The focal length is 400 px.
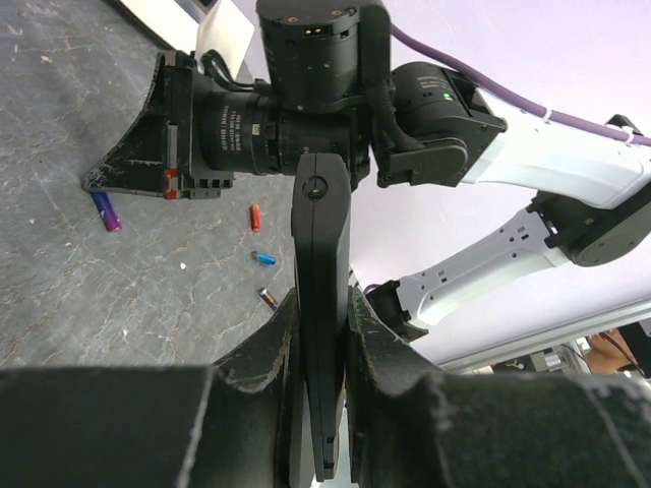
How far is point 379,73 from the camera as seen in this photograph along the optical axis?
9.11 inches

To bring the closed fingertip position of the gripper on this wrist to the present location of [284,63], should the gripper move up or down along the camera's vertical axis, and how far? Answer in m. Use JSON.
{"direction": "up", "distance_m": 0.117}

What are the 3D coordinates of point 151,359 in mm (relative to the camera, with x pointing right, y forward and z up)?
(-138, 302, -87)

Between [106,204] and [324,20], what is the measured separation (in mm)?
227

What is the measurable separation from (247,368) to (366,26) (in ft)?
0.645

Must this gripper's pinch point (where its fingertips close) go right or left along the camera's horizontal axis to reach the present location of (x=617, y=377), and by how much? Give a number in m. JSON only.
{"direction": "right", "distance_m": 0.027}

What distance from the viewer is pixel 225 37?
11.36 inches

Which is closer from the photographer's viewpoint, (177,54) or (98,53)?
(177,54)

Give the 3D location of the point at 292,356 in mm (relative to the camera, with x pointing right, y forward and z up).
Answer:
(-9, 92, -26)

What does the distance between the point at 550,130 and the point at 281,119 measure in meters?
0.202

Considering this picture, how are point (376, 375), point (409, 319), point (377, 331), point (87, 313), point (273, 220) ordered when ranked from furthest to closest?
point (273, 220), point (409, 319), point (87, 313), point (377, 331), point (376, 375)

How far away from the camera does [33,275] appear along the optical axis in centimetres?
24.6

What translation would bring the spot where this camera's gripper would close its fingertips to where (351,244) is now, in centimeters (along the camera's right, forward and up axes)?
(4.5, 72.3, 2.0)

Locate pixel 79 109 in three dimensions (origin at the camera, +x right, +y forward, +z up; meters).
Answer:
(-0.214, 0.335, 0.115)

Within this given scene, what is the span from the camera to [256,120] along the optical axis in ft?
0.858

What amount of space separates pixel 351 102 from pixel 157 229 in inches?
8.89

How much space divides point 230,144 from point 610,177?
310 mm

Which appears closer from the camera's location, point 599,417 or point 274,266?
point 599,417

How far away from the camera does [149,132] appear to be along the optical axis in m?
0.289

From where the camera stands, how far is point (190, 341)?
348 millimetres

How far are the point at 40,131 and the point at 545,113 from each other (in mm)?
382

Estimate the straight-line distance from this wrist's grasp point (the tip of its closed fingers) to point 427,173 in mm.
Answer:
147

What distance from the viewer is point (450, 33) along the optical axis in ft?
2.414

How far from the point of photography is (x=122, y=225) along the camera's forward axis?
1.077ft

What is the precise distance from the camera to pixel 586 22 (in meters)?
0.687

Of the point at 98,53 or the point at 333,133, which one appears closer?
the point at 333,133

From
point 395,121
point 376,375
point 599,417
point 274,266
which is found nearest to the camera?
point 599,417
